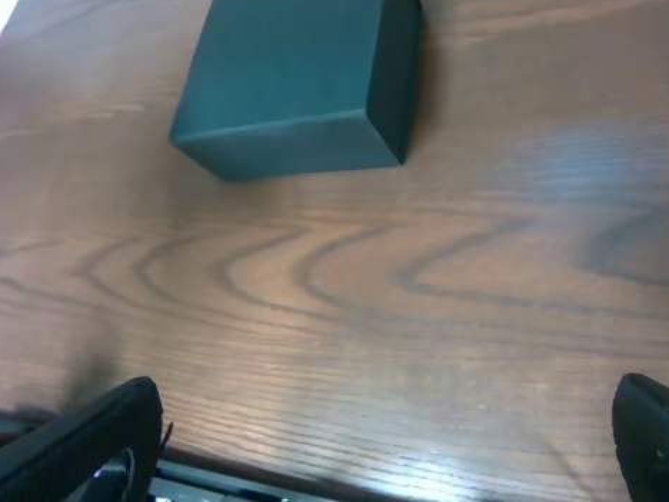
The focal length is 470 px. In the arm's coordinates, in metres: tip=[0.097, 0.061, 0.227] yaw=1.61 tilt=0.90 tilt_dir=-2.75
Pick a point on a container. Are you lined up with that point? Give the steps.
Container: pixel (298, 80)
Going straight down, the gripper lands at: (530, 428)
Gap right in the picture ≈ -0.142 m
Gap up in the picture ≈ 0.261 m
Picture right, in the arm's axes = (cos(yaw), sin(yaw)) = (cos(1.61), sin(1.61)) = (-0.039, 0.999)
Picture up, in the arm's axes = (-sin(yaw), cos(yaw)) = (-0.999, -0.039)
Move = gap right × picture right + gap up × picture up = -0.142 × (-0.039, 0.999) + 0.261 × (-0.999, -0.039) = (-0.255, -0.152) m
New position = tip + move = (0.097, 0.061) + (-0.255, -0.152) = (-0.158, -0.091) m
Distance to move = √((-0.255)² + (-0.152)²) = 0.297 m
Lined up (within 0.02 m)? 0.297 ≥ 0.02, so no
